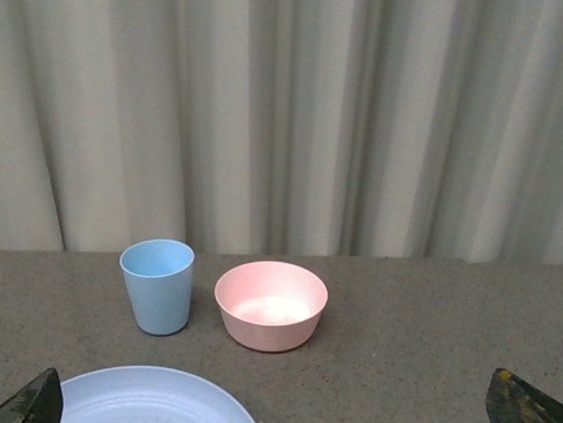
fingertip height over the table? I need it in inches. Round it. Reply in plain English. The drop is 11 in.
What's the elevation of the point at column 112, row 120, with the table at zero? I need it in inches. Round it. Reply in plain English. It's 7 in up.
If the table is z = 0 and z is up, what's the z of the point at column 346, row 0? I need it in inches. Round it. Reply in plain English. Its height is 12 in.
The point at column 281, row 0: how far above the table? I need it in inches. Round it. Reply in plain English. It's 12 in up.
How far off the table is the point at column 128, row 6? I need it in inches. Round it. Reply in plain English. Its height is 12 in.
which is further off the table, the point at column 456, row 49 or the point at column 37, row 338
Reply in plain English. The point at column 456, row 49 is higher.
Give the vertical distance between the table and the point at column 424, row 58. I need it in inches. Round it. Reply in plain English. Its height is 10 in.
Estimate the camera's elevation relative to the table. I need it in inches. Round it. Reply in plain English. It's 13 in up.
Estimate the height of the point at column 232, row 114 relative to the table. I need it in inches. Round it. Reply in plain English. It's 7 in up.
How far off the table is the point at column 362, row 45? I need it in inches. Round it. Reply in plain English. It's 10 in up.
